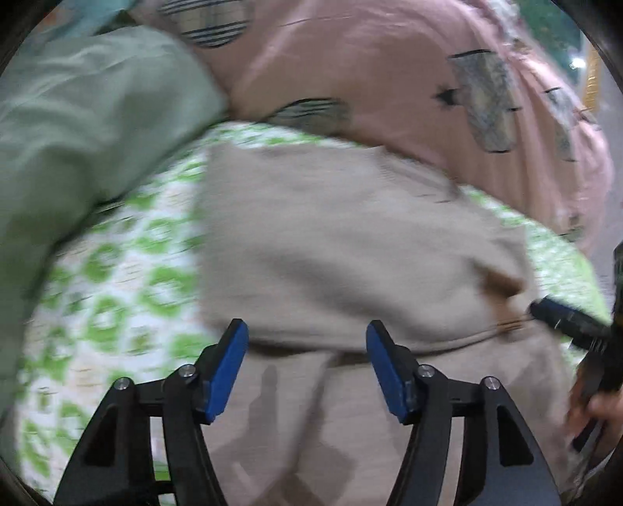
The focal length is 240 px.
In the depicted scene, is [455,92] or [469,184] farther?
[469,184]

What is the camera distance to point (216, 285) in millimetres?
175

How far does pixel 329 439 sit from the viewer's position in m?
0.12

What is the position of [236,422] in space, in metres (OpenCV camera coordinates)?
(-0.044, 0.100, 0.120)

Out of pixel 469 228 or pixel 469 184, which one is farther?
pixel 469 184

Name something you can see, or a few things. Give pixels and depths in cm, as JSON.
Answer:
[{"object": "green-and-white bed sheet", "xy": [128, 280], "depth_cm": 16.8}]

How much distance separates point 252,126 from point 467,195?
38.9 cm

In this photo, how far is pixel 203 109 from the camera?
10.90 inches

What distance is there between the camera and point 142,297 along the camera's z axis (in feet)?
0.54

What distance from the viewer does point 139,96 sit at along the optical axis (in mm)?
179

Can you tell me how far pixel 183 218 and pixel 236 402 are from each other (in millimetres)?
180

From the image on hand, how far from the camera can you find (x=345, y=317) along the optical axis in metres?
0.17

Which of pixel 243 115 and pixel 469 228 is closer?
pixel 469 228

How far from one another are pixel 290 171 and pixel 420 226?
0.17 metres

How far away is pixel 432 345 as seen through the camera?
0.18 m

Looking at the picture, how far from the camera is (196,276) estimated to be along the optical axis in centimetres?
18.8

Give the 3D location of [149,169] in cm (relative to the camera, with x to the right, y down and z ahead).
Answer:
(-18.8, -11.0, 22.7)

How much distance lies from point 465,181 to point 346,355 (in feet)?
1.33
